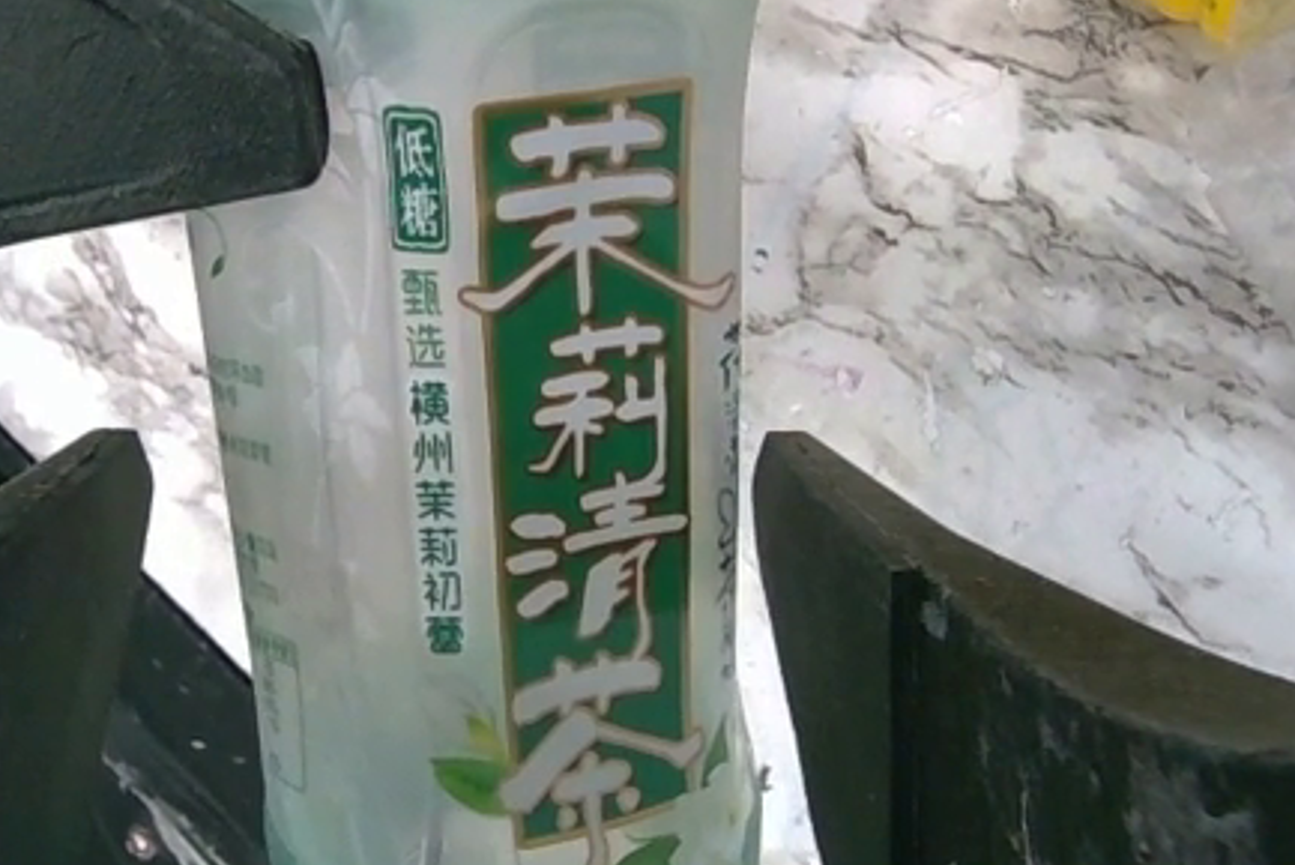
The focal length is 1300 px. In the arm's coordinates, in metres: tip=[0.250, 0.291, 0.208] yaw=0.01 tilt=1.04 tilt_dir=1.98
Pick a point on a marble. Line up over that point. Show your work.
Marble: pixel (1018, 333)
Going straight down, the gripper lands at: (443, 456)
Gap right in the picture ≈ 0.025 m
Gap up in the picture ≈ 0.015 m
Picture right, in the arm's axes = (cos(yaw), sin(yaw)) = (cos(0.01), sin(0.01)) = (1.000, 0.010)
Picture up, in the arm's axes = (-sin(yaw), cos(yaw)) = (-0.010, 1.000)
Move = gap right × picture right + gap up × picture up = 0.025 × (1.000, 0.010) + 0.015 × (-0.010, 1.000) = (0.025, 0.015) m
Target = tip + move = (0.250, 0.291) + (0.025, 0.015) = (0.275, 0.306) m
Distance to move = √(0.025² + 0.015²) = 0.029 m
Lined up to begin with (within 0.02 m)? 0.029 ≥ 0.02, so no
